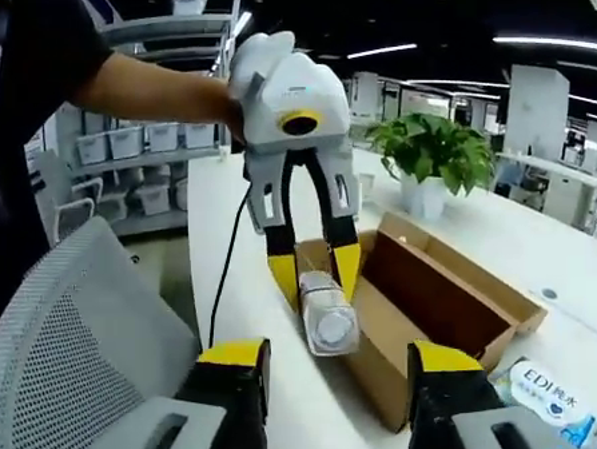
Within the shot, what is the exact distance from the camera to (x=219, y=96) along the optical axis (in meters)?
0.245

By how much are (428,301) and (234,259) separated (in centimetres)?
36.5

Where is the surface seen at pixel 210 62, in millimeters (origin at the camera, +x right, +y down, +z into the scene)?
(-1264, -2137, 3225)

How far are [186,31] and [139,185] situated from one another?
147.6cm

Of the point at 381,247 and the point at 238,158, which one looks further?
the point at 238,158

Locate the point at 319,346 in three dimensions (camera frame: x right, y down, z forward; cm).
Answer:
(1.0, 6.5, 13.9)

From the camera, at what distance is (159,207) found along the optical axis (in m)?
2.363

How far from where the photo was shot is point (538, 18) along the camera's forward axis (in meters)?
1.833

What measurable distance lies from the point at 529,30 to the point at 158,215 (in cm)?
521.9

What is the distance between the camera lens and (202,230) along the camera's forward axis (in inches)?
26.40

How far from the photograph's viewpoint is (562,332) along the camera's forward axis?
0.949 feet

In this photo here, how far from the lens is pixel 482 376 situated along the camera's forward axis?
6.5 centimetres

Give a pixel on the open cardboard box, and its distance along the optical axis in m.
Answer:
[434, 309], 0.349 m

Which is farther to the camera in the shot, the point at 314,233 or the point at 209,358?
the point at 314,233

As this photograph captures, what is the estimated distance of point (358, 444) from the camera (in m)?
0.215

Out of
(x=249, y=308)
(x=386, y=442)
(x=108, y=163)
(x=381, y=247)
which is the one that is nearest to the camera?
(x=386, y=442)

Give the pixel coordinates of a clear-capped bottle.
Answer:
(327, 316)

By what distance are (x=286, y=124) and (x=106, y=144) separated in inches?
93.58

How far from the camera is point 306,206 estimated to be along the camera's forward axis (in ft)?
2.732
